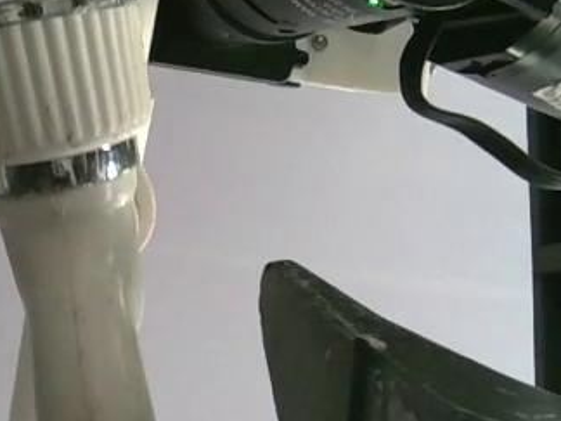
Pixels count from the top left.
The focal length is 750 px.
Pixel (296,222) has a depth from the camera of 0.820 metres.
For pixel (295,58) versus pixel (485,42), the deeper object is pixel (295,58).
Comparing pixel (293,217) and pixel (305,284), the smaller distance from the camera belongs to pixel (305,284).
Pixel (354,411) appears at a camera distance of 0.098 metres.
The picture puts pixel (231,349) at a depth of 0.768 metres.
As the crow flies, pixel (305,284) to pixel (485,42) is 0.110 metres.
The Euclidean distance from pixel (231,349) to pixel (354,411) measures 0.682 metres.
